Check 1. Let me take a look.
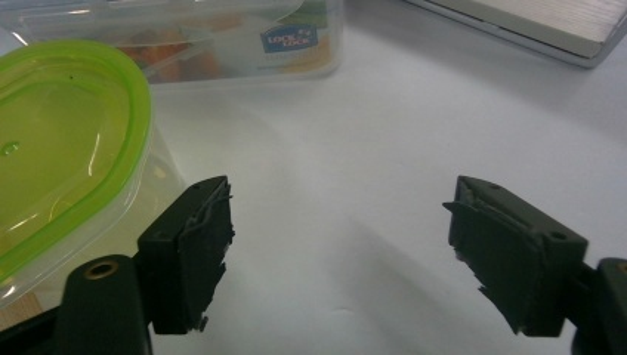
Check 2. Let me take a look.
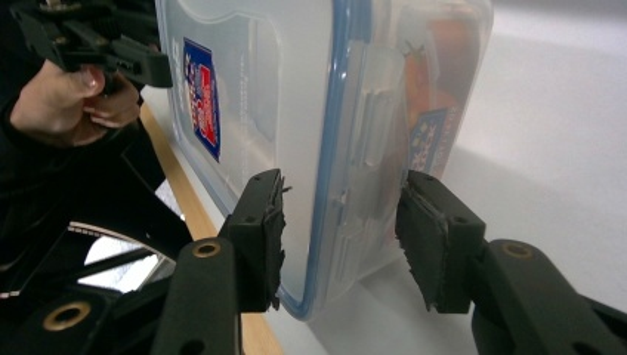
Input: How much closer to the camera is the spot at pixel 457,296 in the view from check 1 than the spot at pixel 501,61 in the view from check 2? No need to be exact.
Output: 2 in
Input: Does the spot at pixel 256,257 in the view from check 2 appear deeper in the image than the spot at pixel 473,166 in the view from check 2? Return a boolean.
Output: false
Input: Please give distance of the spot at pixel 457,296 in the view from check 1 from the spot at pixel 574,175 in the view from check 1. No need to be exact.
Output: 3 in
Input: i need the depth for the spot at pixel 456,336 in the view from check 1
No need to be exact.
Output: 5 in
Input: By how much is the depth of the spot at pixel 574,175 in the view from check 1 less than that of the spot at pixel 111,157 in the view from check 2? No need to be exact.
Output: 10 in
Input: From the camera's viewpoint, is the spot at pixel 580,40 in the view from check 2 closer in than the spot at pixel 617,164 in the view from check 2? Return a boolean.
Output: false
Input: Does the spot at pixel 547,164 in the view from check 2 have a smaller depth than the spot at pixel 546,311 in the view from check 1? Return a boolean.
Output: false
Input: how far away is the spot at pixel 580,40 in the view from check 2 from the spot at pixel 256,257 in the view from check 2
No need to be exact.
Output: 7 in
